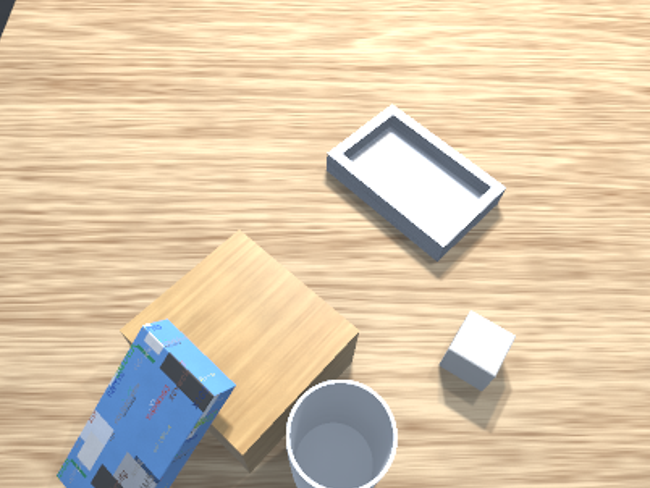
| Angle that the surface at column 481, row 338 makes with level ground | 0 deg |
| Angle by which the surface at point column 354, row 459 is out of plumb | 90 deg |
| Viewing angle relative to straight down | 30 deg |
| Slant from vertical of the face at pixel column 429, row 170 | 90 deg |
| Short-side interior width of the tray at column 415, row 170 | 6.4 centimeters |
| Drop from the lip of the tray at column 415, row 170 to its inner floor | 1.4 centimeters |
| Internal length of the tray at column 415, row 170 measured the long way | 10.8 centimeters |
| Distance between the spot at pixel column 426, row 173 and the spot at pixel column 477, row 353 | 17.1 centimeters |
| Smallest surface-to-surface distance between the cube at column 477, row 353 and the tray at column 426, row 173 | 5.7 centimeters |
